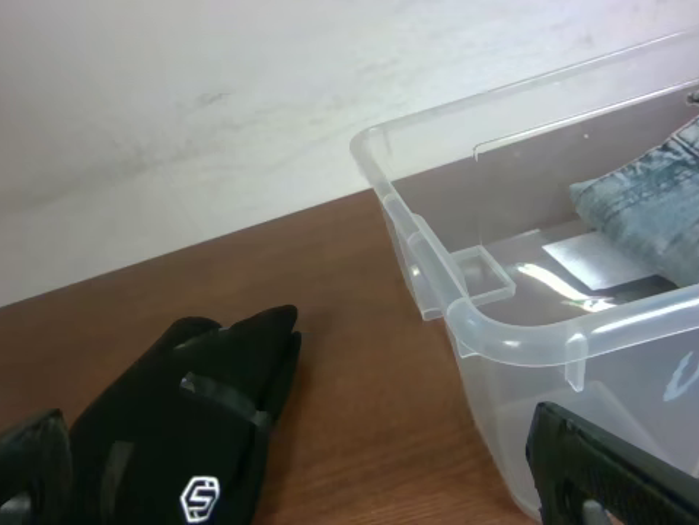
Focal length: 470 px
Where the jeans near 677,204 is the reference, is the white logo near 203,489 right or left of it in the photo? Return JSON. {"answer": "left"}
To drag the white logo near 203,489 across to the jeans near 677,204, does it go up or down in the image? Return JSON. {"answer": "up"}
